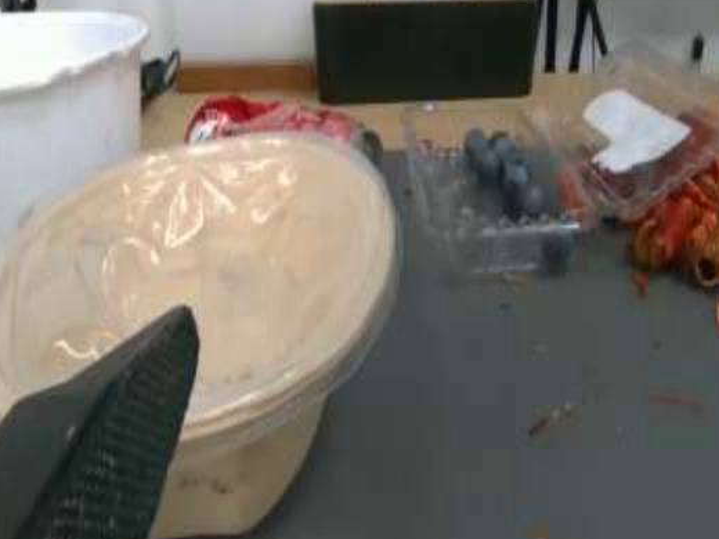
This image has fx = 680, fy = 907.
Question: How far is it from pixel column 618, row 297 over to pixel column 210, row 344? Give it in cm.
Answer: 21.4 cm

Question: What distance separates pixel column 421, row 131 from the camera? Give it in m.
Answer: 0.605 m

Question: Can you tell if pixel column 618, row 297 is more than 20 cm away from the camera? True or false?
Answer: true

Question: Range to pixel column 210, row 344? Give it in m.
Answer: 0.276 m

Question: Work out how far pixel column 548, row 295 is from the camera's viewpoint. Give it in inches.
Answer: 14.2 in

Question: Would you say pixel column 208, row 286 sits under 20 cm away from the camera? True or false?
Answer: false

